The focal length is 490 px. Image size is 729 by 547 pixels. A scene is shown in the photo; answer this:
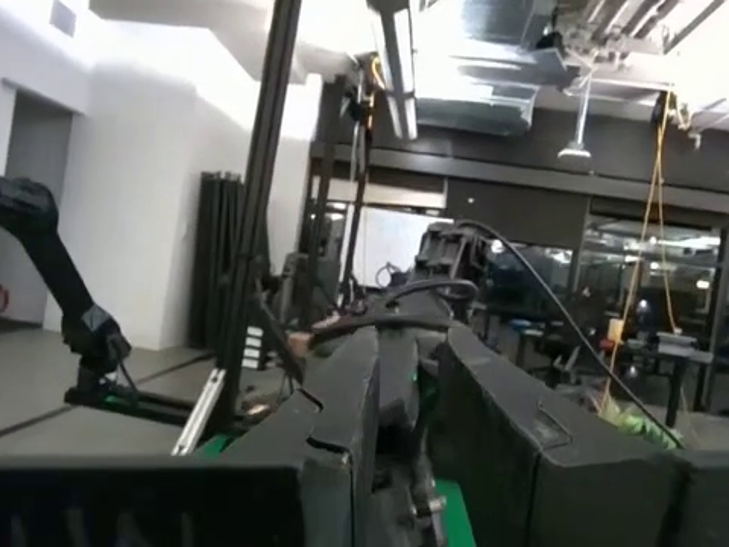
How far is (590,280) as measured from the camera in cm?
461.5

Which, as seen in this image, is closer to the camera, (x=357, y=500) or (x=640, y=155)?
(x=357, y=500)

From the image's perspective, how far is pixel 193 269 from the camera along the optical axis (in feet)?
14.945

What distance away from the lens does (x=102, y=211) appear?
168.76 inches

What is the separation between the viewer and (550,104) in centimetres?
464.6

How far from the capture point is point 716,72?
354.9 cm

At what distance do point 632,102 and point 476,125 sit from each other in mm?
1368

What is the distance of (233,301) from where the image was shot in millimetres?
809

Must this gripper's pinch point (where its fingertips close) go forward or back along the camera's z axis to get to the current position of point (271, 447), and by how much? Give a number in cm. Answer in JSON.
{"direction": "back", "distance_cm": 4.9}

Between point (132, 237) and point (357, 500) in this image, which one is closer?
point (357, 500)

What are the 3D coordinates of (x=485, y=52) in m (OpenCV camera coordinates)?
(0.894, -1.634, 3.613)

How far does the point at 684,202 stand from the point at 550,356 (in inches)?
77.50

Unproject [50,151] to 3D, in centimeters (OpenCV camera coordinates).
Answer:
(-265.2, -103.5, 419.1)

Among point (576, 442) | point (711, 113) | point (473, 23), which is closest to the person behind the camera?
point (576, 442)

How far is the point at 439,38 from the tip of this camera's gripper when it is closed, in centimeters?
386.4

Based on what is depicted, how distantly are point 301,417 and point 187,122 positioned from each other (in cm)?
459.4

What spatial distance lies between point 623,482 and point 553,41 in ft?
12.646

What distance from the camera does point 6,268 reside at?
420.1cm

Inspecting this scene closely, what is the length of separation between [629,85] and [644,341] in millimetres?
2052

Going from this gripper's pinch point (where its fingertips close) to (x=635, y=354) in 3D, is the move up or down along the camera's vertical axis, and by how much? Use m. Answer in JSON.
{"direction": "down", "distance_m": 0.624}

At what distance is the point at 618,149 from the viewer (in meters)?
4.550

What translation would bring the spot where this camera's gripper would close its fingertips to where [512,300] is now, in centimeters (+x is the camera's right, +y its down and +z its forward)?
(133.1, 22.2, 435.0)

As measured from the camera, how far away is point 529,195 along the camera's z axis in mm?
4718

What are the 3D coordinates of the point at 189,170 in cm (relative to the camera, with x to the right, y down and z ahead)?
(-149.5, -87.6, 423.6)

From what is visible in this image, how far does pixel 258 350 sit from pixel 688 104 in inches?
162.42

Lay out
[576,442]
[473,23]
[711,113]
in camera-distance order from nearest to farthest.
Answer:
[576,442] → [473,23] → [711,113]
